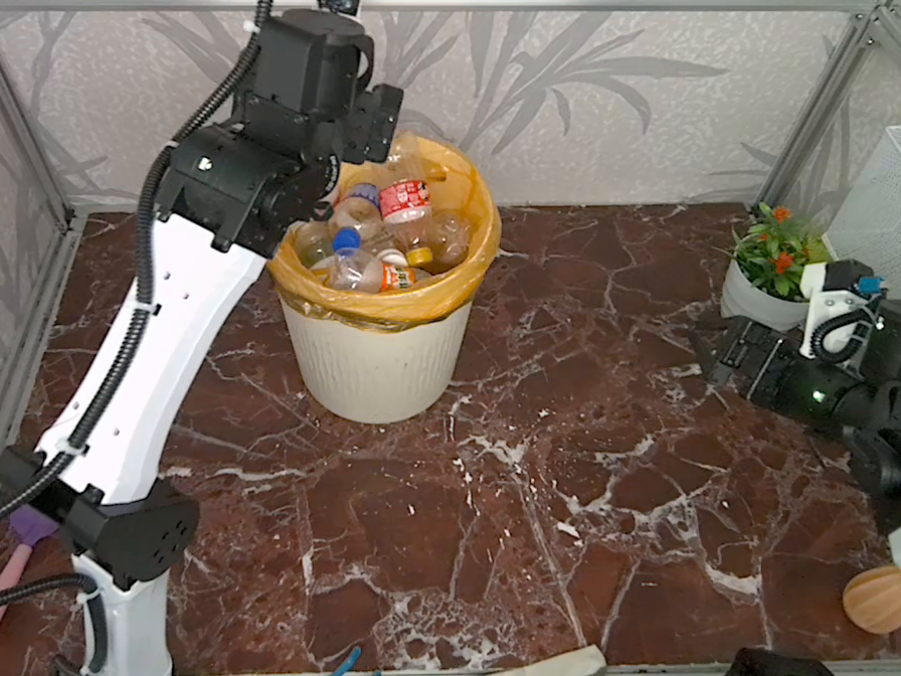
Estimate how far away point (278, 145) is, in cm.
50.0
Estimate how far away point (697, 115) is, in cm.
114.4
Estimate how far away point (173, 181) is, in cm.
47.2
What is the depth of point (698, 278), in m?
1.150
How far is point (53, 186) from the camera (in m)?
1.205
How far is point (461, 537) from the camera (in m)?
0.888
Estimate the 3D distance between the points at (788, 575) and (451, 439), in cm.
42.2
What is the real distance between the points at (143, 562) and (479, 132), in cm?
84.7
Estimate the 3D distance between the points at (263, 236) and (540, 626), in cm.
59.5
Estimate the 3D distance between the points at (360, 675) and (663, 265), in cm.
75.1
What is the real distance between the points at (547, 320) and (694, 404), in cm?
22.7
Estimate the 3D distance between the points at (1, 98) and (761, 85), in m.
1.107
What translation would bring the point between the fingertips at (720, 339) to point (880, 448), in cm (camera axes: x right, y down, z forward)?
0.8, 5.6, -22.6
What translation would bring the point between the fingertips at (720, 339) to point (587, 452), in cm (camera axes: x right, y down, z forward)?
-7.2, 16.5, 21.8
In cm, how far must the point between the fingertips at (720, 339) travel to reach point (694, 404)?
29.5
